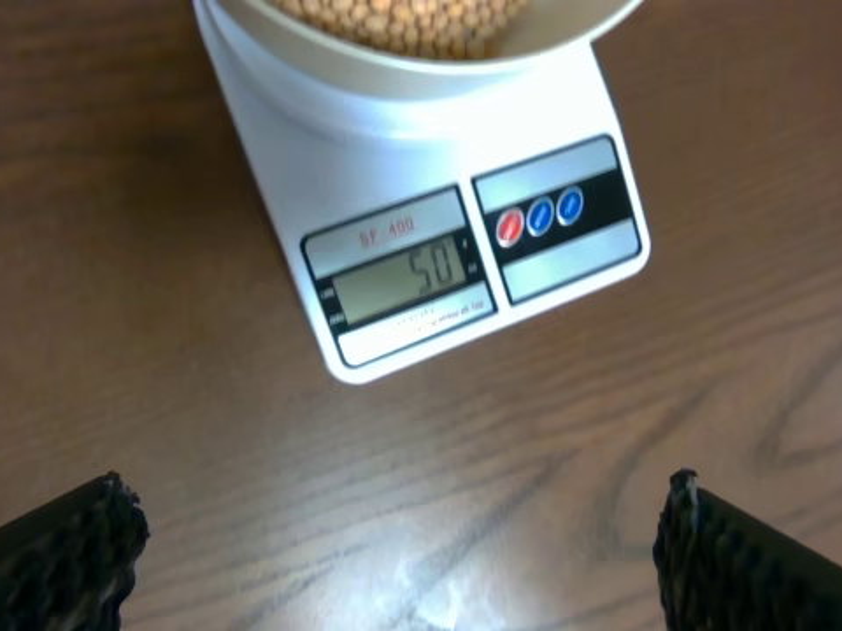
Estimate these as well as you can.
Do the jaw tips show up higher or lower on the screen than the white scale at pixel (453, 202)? lower
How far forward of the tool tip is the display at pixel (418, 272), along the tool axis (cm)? 14.0 cm
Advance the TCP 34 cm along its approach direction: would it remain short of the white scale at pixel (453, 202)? no
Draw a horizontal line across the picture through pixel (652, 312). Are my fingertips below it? yes
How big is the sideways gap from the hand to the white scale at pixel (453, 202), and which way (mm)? 20 mm right
